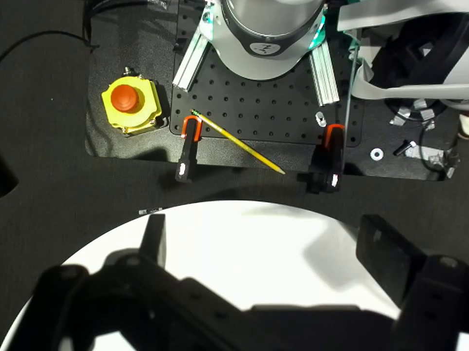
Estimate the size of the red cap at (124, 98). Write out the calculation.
True span ~ 4.2 cm
Edge pixels: (124, 85), (124, 112)
Span in pixels = 112 - 85 = 27 px
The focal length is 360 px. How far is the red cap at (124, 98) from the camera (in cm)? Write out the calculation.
Depth = focal length * true span / span in pixels = 360 * 4.2 / 27 = 56.0 cm
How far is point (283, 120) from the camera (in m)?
0.580
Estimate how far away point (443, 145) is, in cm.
56.8
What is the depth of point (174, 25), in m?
0.593
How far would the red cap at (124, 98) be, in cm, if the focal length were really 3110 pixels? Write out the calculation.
Depth = focal length * true span / span in pixels = 3110 * 4.2 / 27 = 483.8 cm
